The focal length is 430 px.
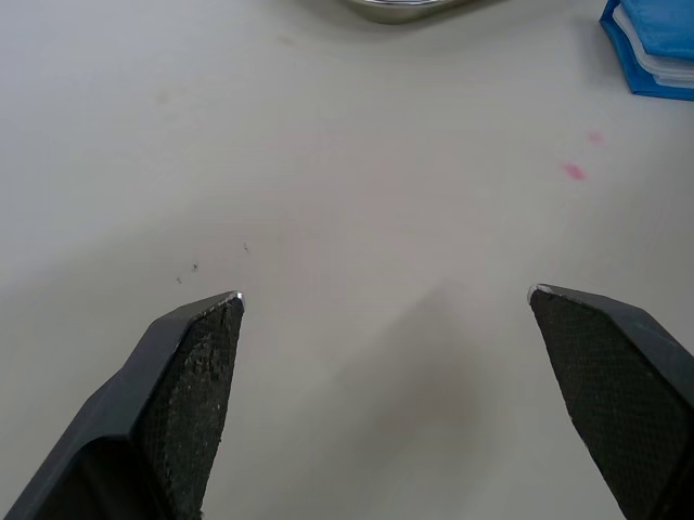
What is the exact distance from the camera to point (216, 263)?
0.14 metres

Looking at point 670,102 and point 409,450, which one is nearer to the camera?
point 409,450

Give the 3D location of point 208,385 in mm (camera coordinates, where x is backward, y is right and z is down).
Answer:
(-76, -25, 23)

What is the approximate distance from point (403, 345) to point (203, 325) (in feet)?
0.23

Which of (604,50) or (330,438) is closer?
(330,438)

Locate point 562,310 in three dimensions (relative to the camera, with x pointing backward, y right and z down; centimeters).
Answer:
(-8.9, 4.5, 1.1)

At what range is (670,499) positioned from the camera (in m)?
0.06

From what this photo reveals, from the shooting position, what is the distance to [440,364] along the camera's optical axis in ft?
0.41

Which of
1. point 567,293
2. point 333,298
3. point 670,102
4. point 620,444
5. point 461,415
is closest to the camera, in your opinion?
point 620,444

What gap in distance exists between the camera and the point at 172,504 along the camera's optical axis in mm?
60

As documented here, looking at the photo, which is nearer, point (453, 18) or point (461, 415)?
point (461, 415)

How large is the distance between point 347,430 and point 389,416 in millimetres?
12

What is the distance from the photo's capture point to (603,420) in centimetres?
7.4

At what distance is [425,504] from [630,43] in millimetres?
258

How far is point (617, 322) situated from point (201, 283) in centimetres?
11.7

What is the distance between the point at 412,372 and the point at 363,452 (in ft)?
0.09

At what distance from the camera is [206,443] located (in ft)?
0.24

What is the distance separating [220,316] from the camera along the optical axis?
85 mm

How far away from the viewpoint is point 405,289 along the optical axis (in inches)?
5.56

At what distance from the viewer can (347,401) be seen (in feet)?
0.39

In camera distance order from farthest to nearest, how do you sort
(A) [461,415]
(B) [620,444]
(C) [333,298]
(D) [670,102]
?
(D) [670,102] > (C) [333,298] > (A) [461,415] > (B) [620,444]

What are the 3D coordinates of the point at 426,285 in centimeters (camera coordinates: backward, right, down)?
(-14.2, 2.6, 0.9)
